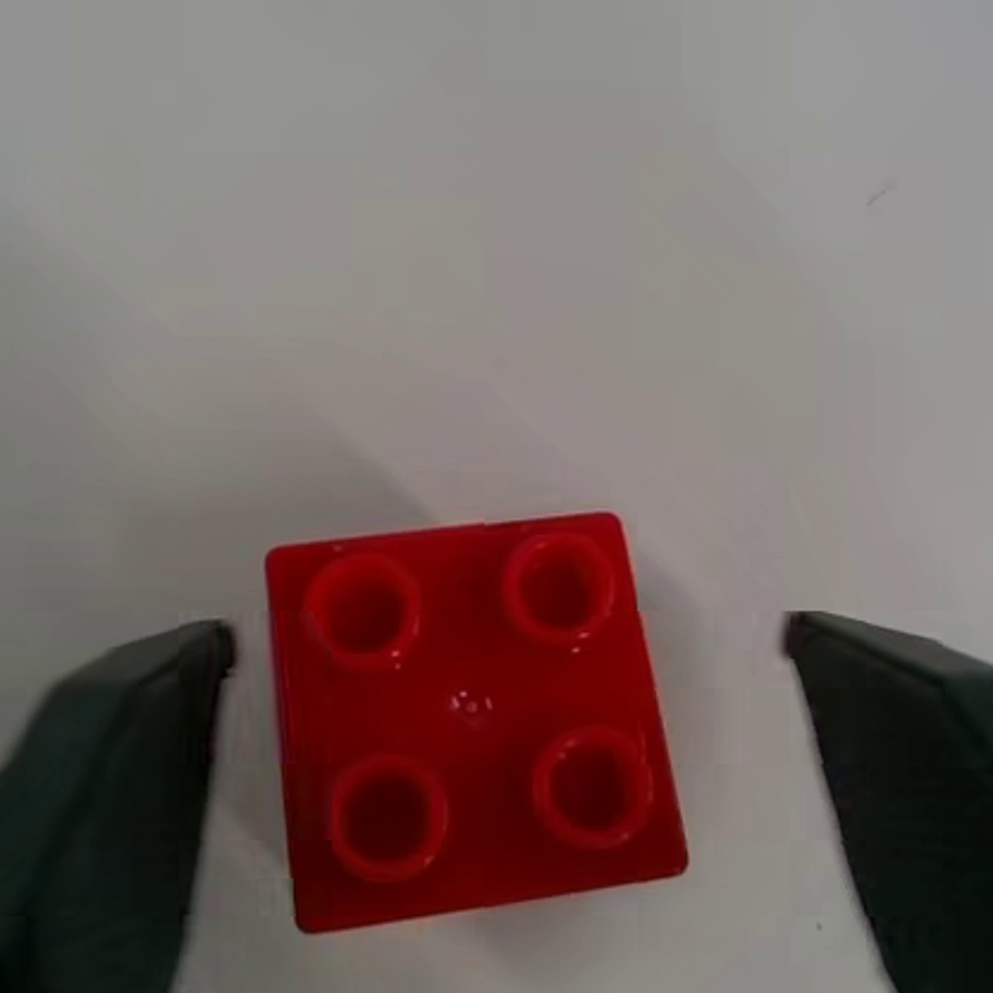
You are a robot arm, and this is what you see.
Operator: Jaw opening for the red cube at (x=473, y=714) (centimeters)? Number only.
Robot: 3.6
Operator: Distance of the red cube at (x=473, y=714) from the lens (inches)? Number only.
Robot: 3.4
